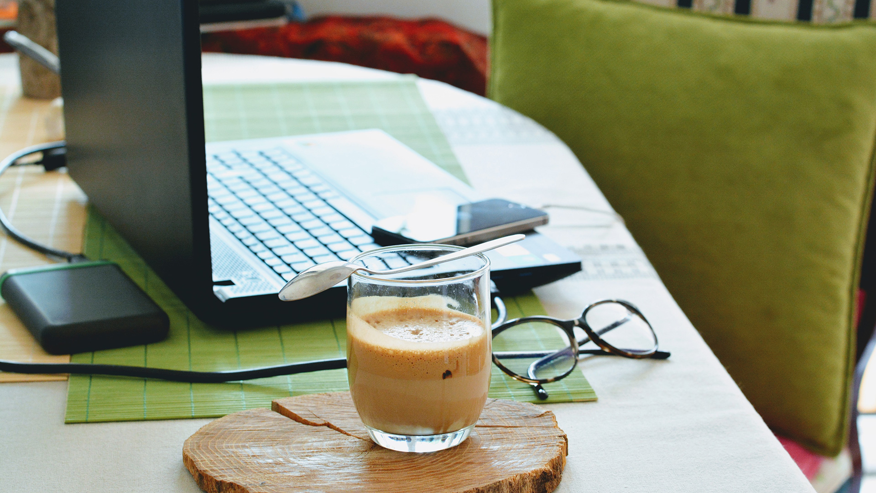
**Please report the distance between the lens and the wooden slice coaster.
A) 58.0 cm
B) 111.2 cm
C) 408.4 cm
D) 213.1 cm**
A)

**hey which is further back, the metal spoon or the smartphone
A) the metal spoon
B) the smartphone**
B)

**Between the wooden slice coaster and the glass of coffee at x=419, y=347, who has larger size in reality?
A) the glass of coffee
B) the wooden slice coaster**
B)

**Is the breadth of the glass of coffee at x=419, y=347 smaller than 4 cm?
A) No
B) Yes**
A)

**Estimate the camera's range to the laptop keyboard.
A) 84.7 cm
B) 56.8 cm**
A)

